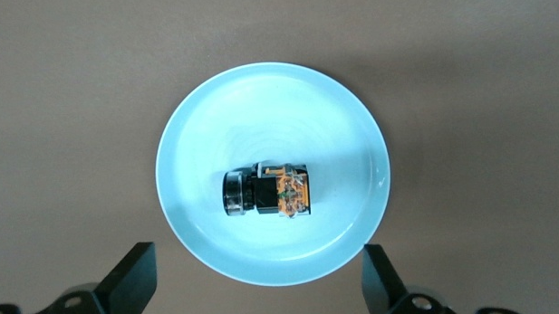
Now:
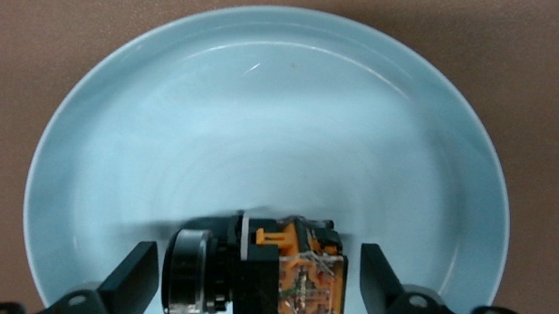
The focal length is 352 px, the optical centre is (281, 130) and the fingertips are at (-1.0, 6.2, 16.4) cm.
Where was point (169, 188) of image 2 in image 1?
[221, 153]
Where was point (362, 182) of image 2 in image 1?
[319, 143]
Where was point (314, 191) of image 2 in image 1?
[295, 149]
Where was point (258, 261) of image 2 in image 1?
[265, 178]
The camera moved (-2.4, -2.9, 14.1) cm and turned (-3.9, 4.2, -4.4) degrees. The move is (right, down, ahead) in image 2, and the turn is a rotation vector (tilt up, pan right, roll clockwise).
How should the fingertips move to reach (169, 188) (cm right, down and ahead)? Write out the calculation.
Same point in image 1: (221, 153)
Lens distortion: small
With the camera's turn undone = (221, 153) rotated by (3.9, -4.2, 4.4) degrees = (194, 123)
Disparity in y = 123 - 188 = -65 px
Pixels from centre = 123 - 130 = -7 px
Depth = (focal length × move down - pixels from centre × move ahead) / disparity = (352 × (-2.9) - (-7) × 14.1) / (-65) = (-1020.8 - (-98.7)) / (-65) = -922.1 / (-65) = 14.2 cm
Right of the camera = (x - centre x) × depth / focal length = (169 - 281) × 14.2 / 352 = -4.5 cm
Down from the camera = (y - centre y) × depth / focal length = (188 - 130) × 14.2 / 352 = 2.3 cm
Offset = (right, down, depth) - fingertips = (-4.5, 2.3, 14.2) - (-1.0, 6.2, 16.4) = (-3.5, -3.9, -2.2) cm
Would closing now pinch that exact spot? no
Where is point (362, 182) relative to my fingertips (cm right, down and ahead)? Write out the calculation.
Same point in image 1: (319, 143)
Lens distortion: small
With the camera's turn undone = (319, 143) rotated by (3.9, -4.2, 4.4) degrees = (293, 121)
Disparity in x = 293 - 362 = -69 px
Pixels from centre = 293 - 281 = 12 px
Depth = (focal length × move right - pixels from centre × move ahead) / disparity = (352 × (-2.4) - 12 × 14.1) / (-69) = (-844.8 - 169.2) / (-69) = -1014 / (-69) = 14.7 cm
Right of the camera = (x - centre x) × depth / focal length = (362 - 281) × 14.7 / 352 = 3.4 cm
Down from the camera = (y - centre y) × depth / focal length = (182 - 130) × 14.7 / 352 = 2.2 cm
Offset = (right, down, depth) - fingertips = (3.4, 2.2, 14.7) - (-1.0, 6.2, 16.4) = (4.4, -4.0, -1.7) cm
Would closing now pinch that exact spot? no
